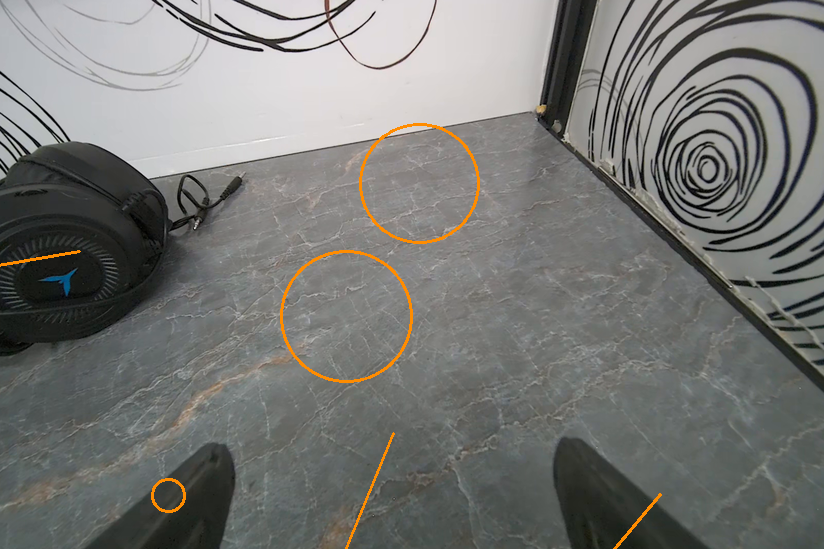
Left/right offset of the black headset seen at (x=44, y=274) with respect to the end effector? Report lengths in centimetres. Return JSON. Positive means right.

{"right_cm": -21.2}

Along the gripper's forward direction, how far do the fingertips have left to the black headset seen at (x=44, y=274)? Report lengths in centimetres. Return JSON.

{"estimate_cm": 12.7}

